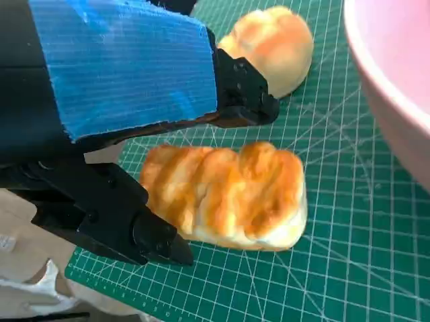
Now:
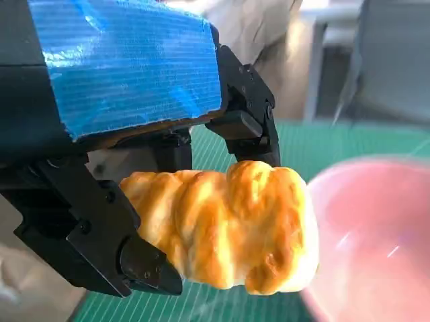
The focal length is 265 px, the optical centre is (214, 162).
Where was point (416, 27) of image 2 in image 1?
out of view
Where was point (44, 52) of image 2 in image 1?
moved
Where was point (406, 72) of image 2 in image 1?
out of view
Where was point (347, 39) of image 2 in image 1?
out of view
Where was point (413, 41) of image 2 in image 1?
out of view
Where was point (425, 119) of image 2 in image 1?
out of view
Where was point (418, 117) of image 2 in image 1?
out of view
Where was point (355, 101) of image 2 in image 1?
out of view
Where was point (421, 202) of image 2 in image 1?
out of view
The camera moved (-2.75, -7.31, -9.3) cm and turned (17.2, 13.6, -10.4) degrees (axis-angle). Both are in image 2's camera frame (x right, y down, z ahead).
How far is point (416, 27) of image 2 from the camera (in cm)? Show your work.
Match in image 1: out of view, so can't triangulate
Estimated depth: about 76.9 cm
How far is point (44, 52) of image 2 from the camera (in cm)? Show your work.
Match in image 1: it moved, so can't triangulate
Estimated depth: about 4.9 cm
